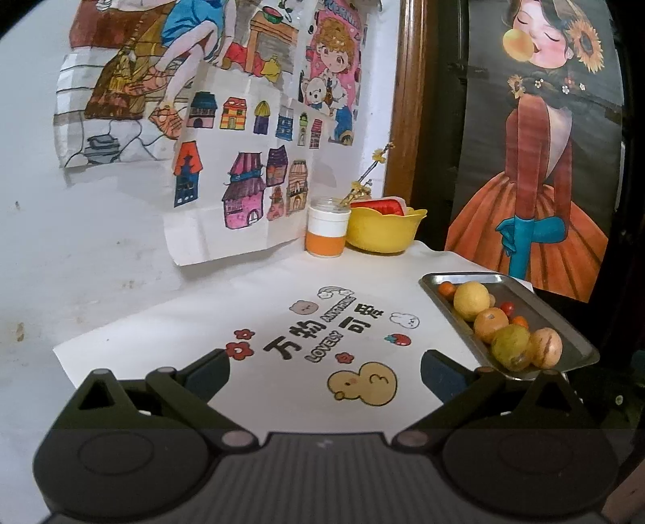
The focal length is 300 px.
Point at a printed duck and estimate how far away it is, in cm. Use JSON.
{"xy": [362, 382], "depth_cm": 25.7}
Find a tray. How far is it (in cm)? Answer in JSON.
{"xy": [565, 335], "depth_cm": 33.2}
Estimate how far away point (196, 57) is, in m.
0.255
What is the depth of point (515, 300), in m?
0.447
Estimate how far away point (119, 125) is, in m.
0.218
